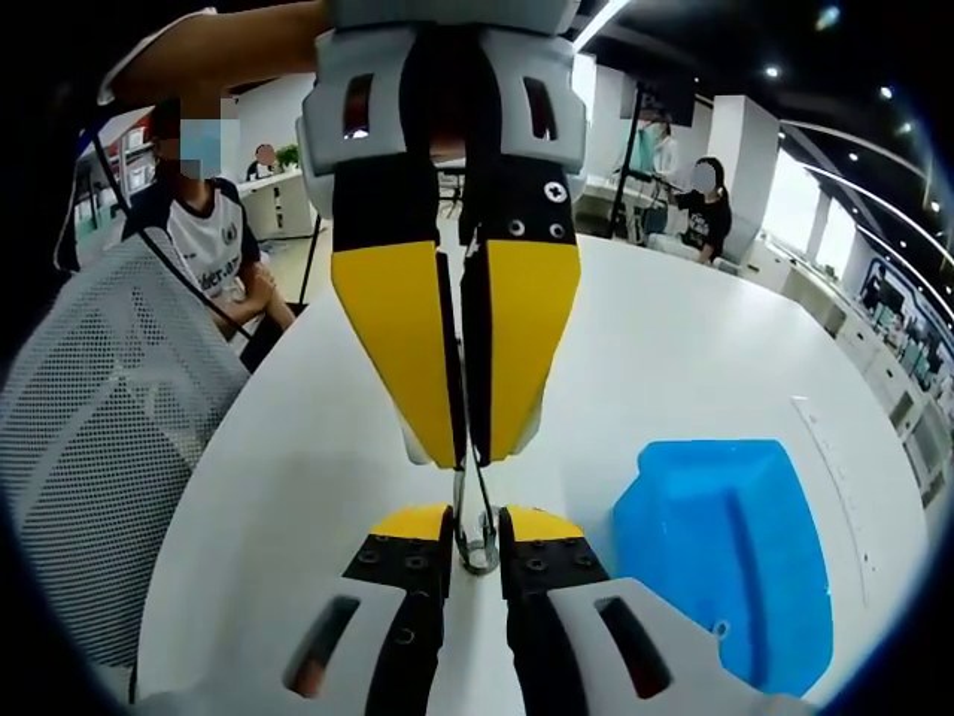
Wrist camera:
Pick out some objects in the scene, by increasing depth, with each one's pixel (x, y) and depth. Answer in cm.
- green plant: [288, 155], 240.8 cm
- white cabinet: [279, 206], 255.6 cm

